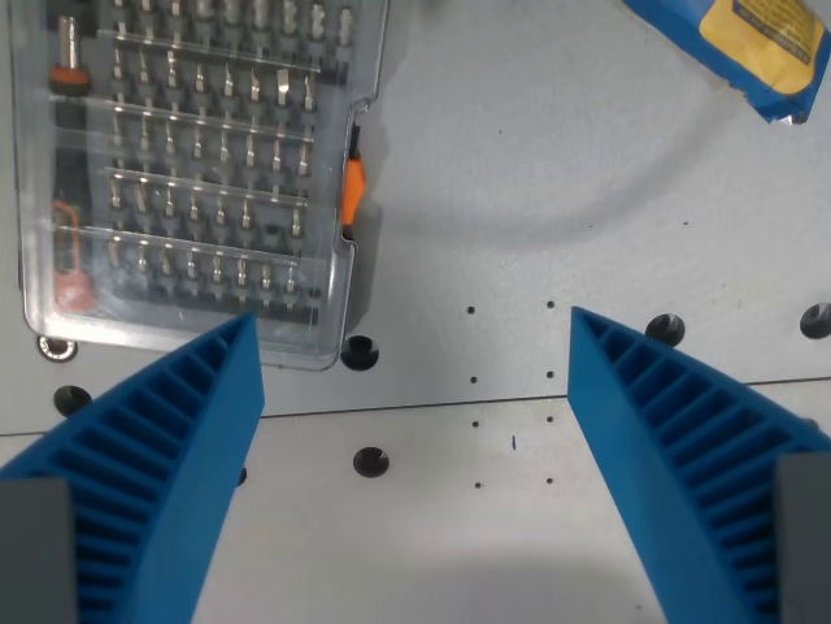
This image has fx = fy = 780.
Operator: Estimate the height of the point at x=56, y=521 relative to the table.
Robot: It's 25.1 centimeters up.
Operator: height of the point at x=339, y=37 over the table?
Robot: It's 1.6 centimeters up.
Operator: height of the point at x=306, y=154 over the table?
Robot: It's 1.7 centimeters up.
